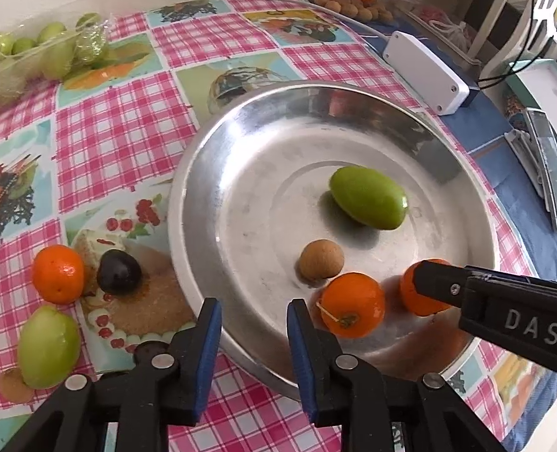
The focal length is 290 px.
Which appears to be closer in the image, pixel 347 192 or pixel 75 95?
pixel 347 192

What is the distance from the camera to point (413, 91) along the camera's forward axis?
0.30 meters

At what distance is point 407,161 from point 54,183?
297mm

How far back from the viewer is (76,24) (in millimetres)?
251

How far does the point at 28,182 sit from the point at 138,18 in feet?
0.95

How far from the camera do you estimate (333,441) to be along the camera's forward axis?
13.9cm

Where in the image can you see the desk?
[8, 161]

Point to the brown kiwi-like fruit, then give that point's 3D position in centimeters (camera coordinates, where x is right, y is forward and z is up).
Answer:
[321,259], at (2.5, 16.7, -1.9)

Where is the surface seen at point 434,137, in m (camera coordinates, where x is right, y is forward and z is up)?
(0.137, 0.219, 0.076)

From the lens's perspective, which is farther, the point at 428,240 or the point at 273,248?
the point at 428,240

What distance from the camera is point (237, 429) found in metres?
0.14

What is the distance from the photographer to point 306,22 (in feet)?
1.09

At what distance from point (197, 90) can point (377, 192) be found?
18.2 centimetres

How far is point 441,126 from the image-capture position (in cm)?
28.0

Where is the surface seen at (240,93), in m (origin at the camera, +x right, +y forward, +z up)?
(-0.033, 0.246, 0.122)

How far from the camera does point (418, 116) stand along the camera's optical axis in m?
0.22

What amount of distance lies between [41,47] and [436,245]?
1.361 ft

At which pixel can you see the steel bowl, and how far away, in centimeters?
[198, 179], 17.1 centimeters

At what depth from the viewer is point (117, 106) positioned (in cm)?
22.1

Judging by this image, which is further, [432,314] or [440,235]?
[440,235]
